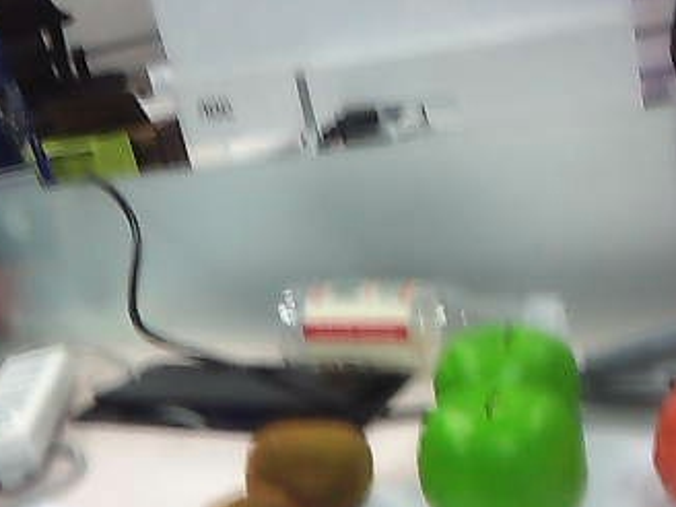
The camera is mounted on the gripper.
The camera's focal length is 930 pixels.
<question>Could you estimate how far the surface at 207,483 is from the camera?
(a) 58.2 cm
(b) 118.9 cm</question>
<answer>a</answer>
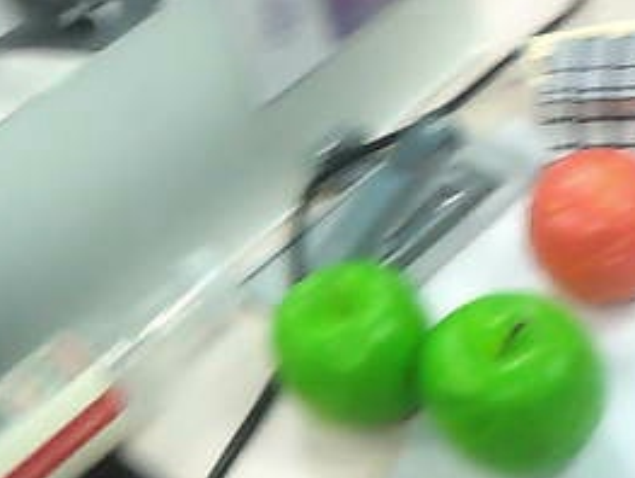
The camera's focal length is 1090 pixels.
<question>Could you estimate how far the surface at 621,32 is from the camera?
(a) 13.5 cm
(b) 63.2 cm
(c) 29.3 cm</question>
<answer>b</answer>
